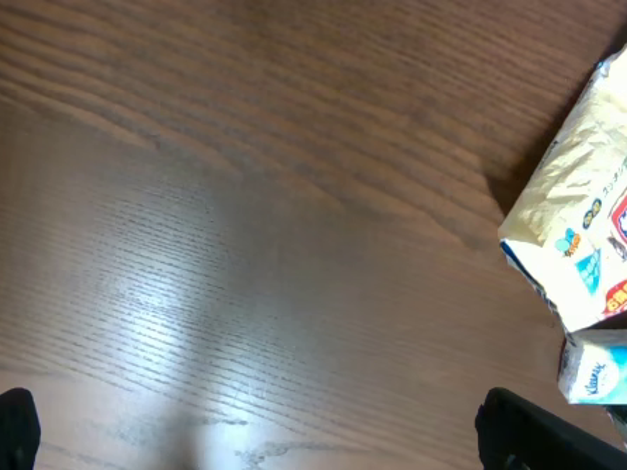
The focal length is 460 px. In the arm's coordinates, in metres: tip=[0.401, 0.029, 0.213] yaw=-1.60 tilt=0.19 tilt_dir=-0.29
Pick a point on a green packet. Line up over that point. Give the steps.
Green packet: pixel (623, 366)
Spot straight below the gripper: (234, 217)
Gap right in the picture: about 0.278 m
Gap up in the picture: about -0.102 m
Picture right, in the arm's axes = (cos(yaw), sin(yaw)) = (cos(-1.60), sin(-1.60)) = (-0.029, -1.000)
Picture up, in the arm's axes = (-sin(yaw), cos(yaw)) = (1.000, -0.029)
Move = gap right * picture right + gap up * picture up = 0.278 * (-0.029, -1.000) + (-0.102) * (1.000, -0.029) = (-0.110, -0.275) m
Target = tip + move = (0.401, 0.029) + (-0.110, -0.275) = (0.291, -0.246) m
Length of the move = sqrt((-0.110)^2 + (-0.275)^2) = 0.296 m
Lined up before moving (within 0.02 m)? 0.296 >= 0.02, so no
